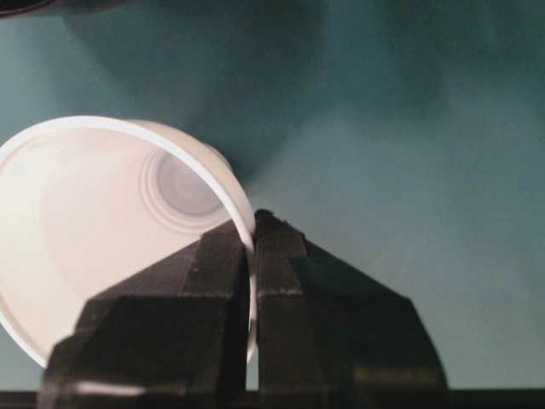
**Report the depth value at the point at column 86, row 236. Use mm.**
Estimated at 149 millimeters.

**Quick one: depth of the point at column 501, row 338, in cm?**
Around 22.0 centimeters.

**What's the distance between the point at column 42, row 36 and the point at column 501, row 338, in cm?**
Just about 21.4 centimeters.

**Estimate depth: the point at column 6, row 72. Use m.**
Roughly 0.196 meters from the viewpoint.

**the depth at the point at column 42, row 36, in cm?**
The camera is 19.0 centimeters from the point at column 42, row 36.

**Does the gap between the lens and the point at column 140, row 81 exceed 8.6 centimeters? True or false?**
True

